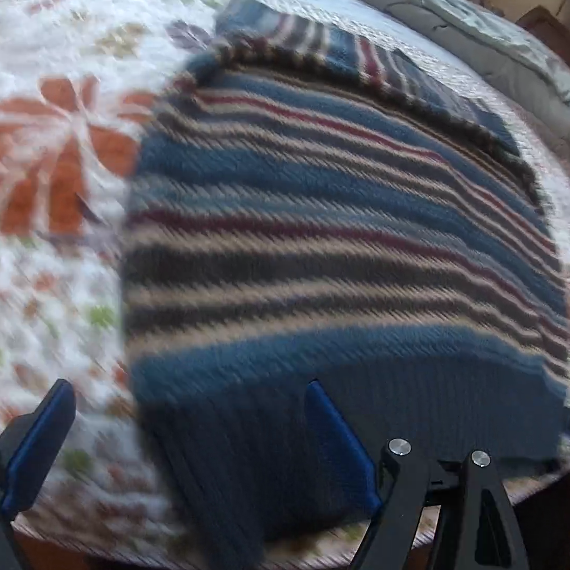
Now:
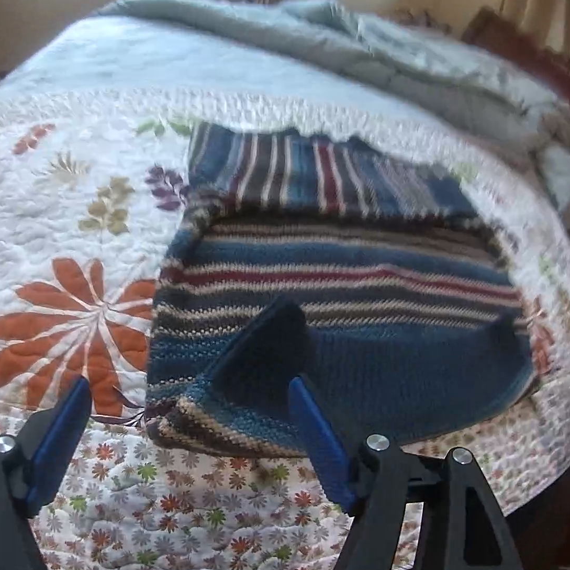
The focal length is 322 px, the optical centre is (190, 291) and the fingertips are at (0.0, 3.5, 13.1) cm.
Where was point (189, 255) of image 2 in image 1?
[205, 78]
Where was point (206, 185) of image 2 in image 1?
[234, 28]
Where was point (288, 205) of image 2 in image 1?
[326, 64]
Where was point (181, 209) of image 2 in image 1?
[201, 49]
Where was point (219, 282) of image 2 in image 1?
[238, 104]
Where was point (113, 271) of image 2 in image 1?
[109, 85]
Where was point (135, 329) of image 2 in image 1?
[125, 133]
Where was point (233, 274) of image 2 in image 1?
[256, 102]
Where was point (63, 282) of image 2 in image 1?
[47, 95]
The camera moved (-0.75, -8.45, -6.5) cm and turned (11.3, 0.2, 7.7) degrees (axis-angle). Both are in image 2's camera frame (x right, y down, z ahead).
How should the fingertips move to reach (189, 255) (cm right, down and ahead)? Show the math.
Match in image 1: (205, 78)
Lens distortion: too large to triangulate
Depth by eye ≈ 29.2 cm
Right of the camera = (x - centre x) · depth / focal length = (189 - 190) · 29.2 / 322 = -0.1 cm
Down from the camera = (y - centre y) · depth / focal length = (255 - 291) · 29.2 / 322 = -3.3 cm
From the fingertips = (right, down, depth) - fingertips = (-0.1, -3.3, 29.2) - (0.0, 3.5, 13.1) = (-0.1, -6.8, 16.1) cm
Would closing now pinch that exact spot? no
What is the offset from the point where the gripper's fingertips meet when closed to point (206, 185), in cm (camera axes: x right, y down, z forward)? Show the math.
Match in image 1: (234, 28)
Lens distortion: too large to triangulate
Depth by eye ≈ 32.9 cm
Right of the camera ≈ 1.7 cm
Down from the camera ≈ -11.2 cm
From the fingertips = (right, down, depth) - fingertips = (1.7, -11.2, 32.9) - (0.0, 3.5, 13.1) = (1.7, -14.7, 19.8) cm
Would closing now pinch that exact spot? no
